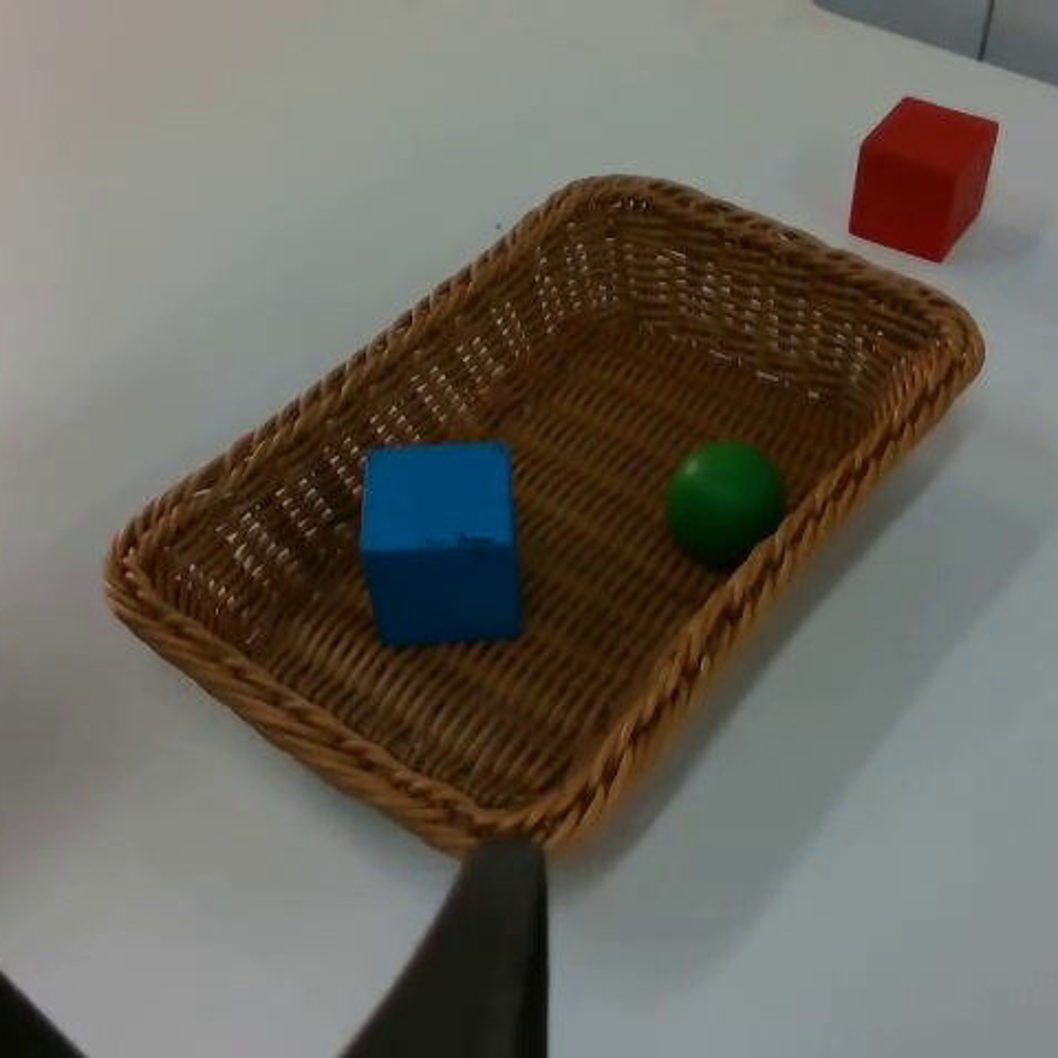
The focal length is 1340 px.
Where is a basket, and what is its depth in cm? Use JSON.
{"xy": [644, 320], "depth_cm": 59.0}
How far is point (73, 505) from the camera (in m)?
0.551
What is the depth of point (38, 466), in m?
0.567
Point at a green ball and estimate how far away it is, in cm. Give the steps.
Position in the image: (728, 486)
Edge pixels: (678, 544), (766, 457)
Size in the image = sqrt((766 - 678)**2 + (544 - 457)**2) = 124 px
Physical size ~ 4.4 cm
Distance from the camera = focal length * physical size / size in the image = 1340 * 4.4 / 124 = 47.5 cm
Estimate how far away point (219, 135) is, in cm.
73.1
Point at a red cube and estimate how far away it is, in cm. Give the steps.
Position in the image: (924, 164)
Edge pixels: (901, 248), (940, 106)
Size in the image = sqrt((940 - 901)**2 + (248 - 106)**2) = 147 px
Physical size ~ 6.7 cm
Distance from the camera = focal length * physical size / size in the image = 1340 * 6.7 / 147 = 61.1 cm
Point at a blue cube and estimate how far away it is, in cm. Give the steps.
Position in the image: (439, 549)
Edge pixels: (431, 447), (445, 642)
Size in the image = sqrt((445 - 431)**2 + (642 - 447)**2) = 196 px
Physical size ~ 6.8 cm
Distance from the camera = focal length * physical size / size in the image = 1340 * 6.8 / 196 = 46.5 cm
